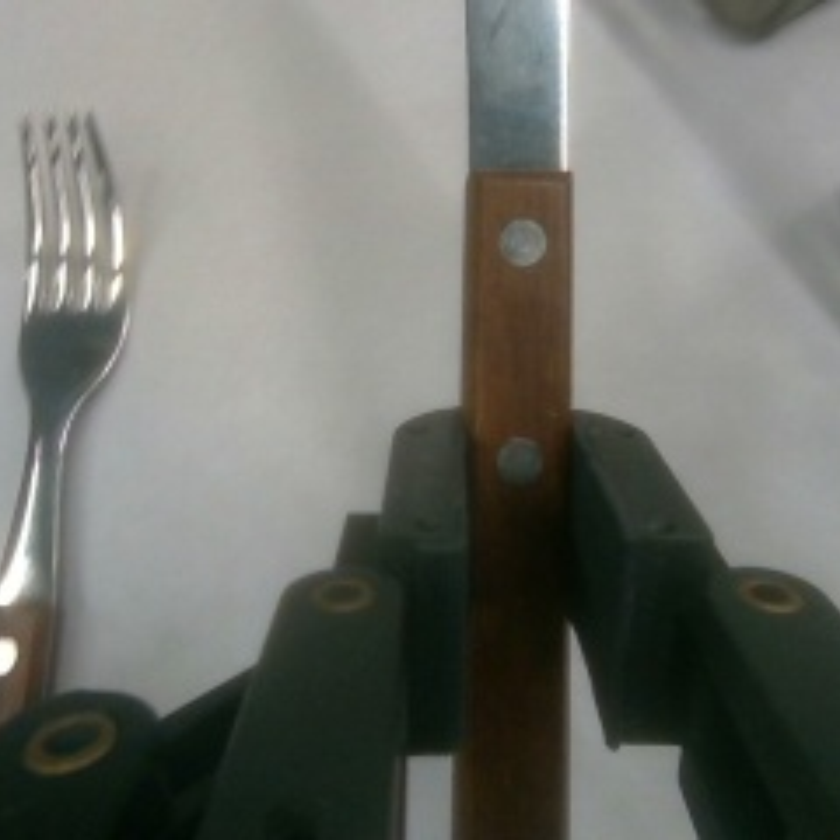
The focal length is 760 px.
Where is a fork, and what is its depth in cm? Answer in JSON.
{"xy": [75, 320], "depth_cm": 17.4}
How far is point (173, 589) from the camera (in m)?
0.160
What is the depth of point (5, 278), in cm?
17.9
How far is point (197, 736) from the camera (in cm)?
6.2
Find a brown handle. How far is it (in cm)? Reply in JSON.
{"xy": [12, 656], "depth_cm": 15.1}
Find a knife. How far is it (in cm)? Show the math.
Location: (516, 218)
Edges: (468, 419), (569, 420)
Apparent span = sqrt((569 - 468)^2 + (420 - 419)^2) = 101 px
Physical span ≈ 1.2 cm
Depth = focal length * physical span / apparent span = 760 * 1.2 / 101 = 9.0 cm
